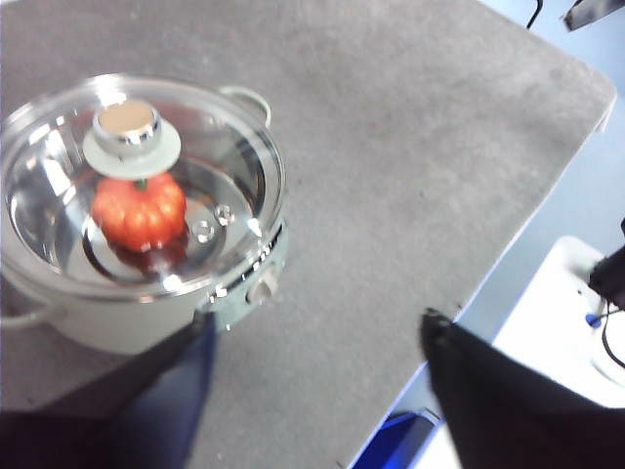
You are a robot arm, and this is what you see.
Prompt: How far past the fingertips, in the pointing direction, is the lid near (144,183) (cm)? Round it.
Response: 25 centimeters.

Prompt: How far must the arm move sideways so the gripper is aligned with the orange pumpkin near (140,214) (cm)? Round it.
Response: Left 15 centimeters.

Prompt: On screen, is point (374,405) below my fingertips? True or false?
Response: True.

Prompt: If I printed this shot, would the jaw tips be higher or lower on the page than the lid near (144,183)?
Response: Lower.

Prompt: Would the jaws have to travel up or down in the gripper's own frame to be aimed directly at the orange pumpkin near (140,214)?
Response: Down.

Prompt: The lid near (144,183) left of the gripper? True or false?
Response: True.

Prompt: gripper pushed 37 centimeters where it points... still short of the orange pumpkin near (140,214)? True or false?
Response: False.

